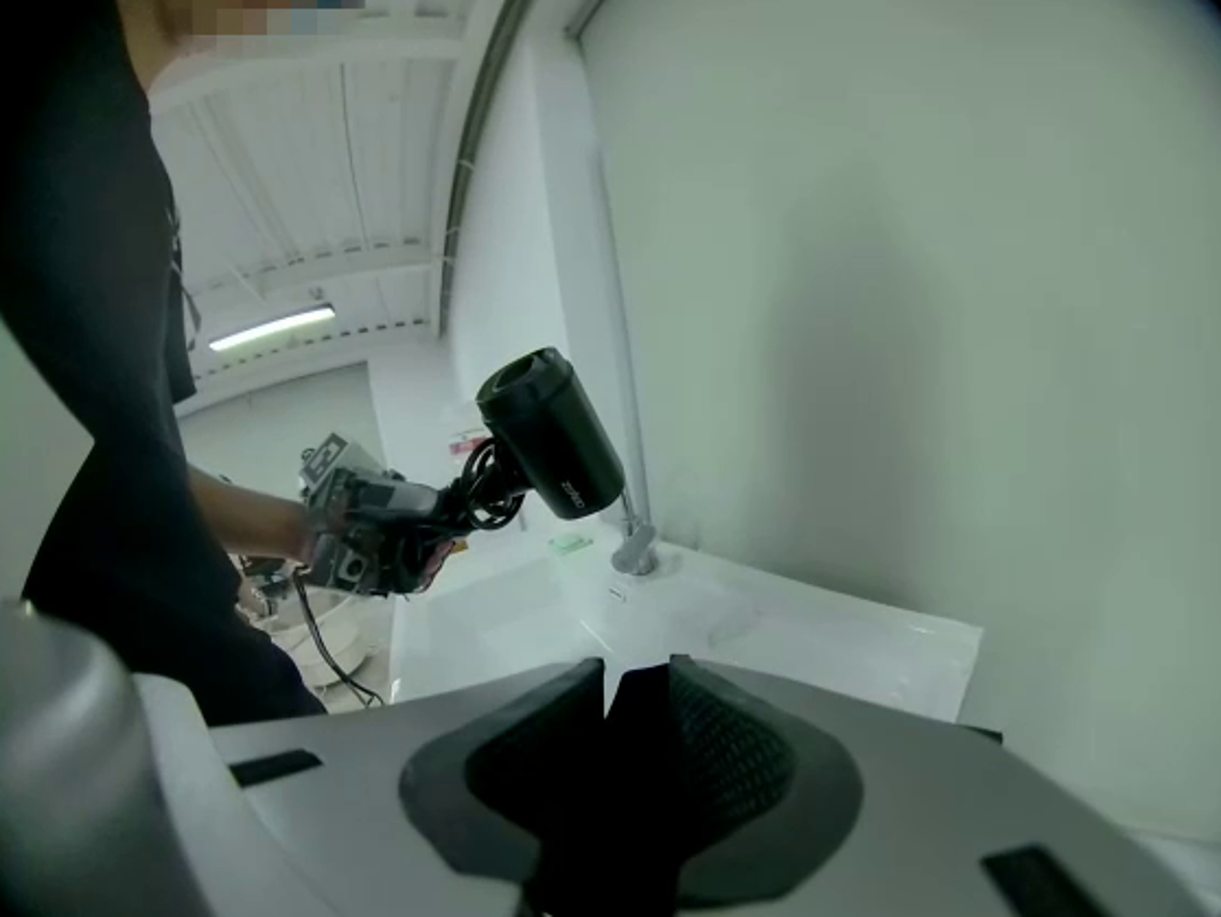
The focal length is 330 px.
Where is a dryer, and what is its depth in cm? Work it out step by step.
Position in the image: (556, 434)
Opposite edges: (510, 459), (596, 416)
Size in pixels = √((596 - 510)² + (459 - 416)²) = 96 px
Real size ≈ 7.7 cm
Distance from the camera = focal length · real size / size in pixels = 330 · 7.7 / 96 = 26.5 cm
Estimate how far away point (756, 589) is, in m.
0.45
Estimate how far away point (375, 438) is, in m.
3.34
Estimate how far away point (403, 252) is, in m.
1.98
